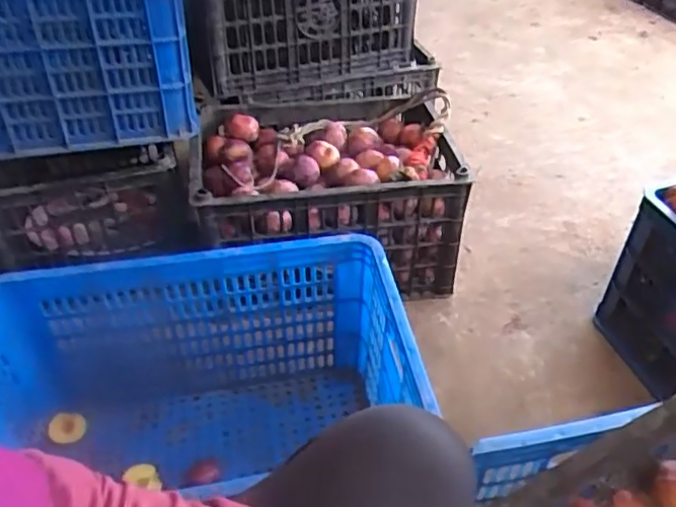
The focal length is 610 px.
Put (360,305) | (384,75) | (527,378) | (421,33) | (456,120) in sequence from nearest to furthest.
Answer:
(360,305) → (527,378) → (384,75) → (456,120) → (421,33)

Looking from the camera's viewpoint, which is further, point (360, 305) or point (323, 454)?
point (360, 305)

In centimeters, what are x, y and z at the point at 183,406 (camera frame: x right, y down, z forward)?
(-25.5, 25.3, 103.3)

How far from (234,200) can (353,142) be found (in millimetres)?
321

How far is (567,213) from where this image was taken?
1.820m

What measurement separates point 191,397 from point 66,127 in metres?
0.492

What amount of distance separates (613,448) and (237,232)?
0.747m

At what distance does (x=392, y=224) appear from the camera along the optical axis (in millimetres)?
1113

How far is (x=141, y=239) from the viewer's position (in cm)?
124.5

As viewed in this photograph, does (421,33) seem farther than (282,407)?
Yes

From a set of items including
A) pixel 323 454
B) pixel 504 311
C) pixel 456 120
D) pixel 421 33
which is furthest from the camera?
pixel 421 33

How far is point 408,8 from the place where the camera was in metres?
1.424

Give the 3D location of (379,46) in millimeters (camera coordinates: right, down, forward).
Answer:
(99, -491, 1452)

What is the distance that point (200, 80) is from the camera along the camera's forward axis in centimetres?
127.8

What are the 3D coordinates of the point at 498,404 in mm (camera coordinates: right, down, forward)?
(290, 272, 1098)

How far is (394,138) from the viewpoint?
4.375ft

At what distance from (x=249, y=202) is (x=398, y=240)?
30.1cm

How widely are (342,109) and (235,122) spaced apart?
235 mm

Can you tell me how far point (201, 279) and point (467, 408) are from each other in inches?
21.61

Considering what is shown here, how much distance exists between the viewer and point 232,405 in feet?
3.427

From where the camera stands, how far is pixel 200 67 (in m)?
1.272

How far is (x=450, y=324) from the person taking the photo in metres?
1.213

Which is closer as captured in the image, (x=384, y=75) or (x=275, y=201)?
(x=275, y=201)
